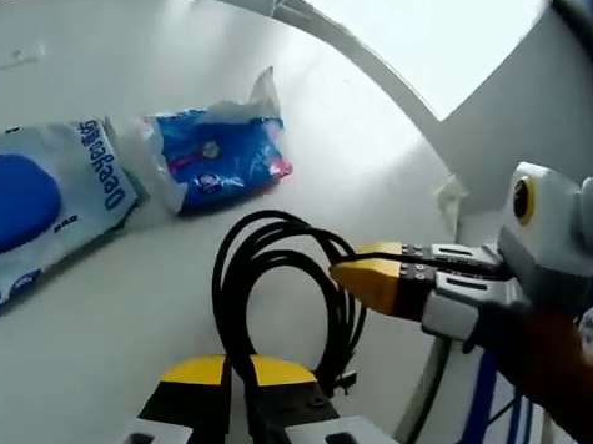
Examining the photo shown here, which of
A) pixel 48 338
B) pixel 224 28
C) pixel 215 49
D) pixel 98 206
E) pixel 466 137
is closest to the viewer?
pixel 48 338

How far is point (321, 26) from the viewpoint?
177.4cm

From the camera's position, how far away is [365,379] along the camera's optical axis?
225 millimetres

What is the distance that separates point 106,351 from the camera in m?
0.112

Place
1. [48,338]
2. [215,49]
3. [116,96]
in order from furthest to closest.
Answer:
1. [215,49]
2. [116,96]
3. [48,338]

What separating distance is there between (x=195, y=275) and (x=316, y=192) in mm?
167

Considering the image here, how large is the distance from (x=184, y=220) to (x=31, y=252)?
11.7 centimetres

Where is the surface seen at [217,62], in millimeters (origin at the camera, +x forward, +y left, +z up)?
(336, 109, 244)

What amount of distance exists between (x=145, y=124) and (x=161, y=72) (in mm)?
143

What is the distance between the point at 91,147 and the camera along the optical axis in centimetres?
15.4

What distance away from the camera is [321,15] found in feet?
5.636

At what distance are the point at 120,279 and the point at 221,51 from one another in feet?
1.299

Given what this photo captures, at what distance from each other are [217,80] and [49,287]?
31.2cm

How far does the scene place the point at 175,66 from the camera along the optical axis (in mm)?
281

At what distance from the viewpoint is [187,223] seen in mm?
186

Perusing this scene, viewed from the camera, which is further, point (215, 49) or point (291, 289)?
point (215, 49)

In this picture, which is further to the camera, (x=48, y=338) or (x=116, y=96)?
(x=116, y=96)

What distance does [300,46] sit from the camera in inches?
24.20

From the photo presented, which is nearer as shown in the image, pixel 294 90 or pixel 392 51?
pixel 294 90

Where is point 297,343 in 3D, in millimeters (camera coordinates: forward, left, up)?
(186, -3, -92)

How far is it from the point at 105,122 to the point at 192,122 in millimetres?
86

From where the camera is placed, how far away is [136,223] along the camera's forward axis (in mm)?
162

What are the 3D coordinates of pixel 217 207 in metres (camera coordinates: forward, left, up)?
(0.208, 0.064, 0.012)
